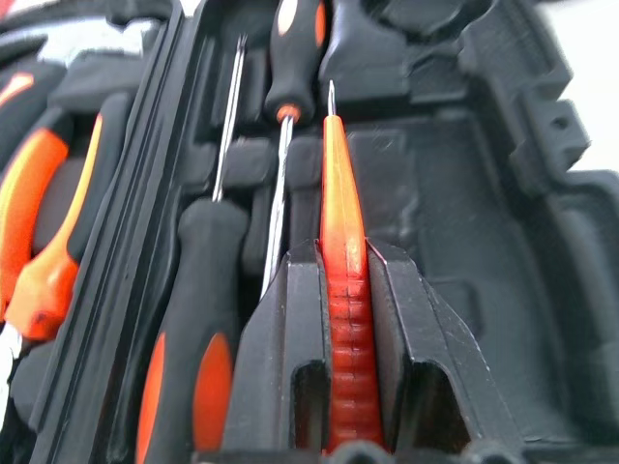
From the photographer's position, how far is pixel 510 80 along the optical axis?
0.436 ft

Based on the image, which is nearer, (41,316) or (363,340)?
(363,340)

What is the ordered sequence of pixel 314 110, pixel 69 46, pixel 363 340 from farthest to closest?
1. pixel 69 46
2. pixel 314 110
3. pixel 363 340

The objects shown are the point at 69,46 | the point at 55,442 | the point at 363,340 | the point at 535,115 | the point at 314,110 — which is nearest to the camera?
the point at 363,340

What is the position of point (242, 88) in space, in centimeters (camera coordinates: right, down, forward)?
(-2.8, -6.3, 16.2)

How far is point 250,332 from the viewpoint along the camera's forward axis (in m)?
0.065

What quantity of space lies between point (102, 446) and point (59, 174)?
0.113 metres

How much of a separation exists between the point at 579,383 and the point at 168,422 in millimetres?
106

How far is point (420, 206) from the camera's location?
12.1 cm

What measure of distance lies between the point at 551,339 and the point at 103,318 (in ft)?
0.424

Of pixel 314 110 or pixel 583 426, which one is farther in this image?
pixel 314 110

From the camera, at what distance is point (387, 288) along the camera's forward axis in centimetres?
7.3

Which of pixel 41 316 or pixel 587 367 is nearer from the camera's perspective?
pixel 587 367

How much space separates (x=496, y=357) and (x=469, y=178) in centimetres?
6.1

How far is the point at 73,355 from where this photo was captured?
107 mm

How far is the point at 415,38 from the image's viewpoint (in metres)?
0.160

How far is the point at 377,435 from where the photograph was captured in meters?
0.069

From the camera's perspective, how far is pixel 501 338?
0.109m

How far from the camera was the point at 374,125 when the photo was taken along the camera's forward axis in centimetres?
15.3

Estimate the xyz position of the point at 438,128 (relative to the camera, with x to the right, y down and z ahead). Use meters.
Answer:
(0.051, -0.041, 0.146)

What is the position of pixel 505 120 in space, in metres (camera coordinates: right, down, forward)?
(0.067, -0.038, 0.126)

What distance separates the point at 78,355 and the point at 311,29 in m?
0.155

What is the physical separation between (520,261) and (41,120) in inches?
8.00
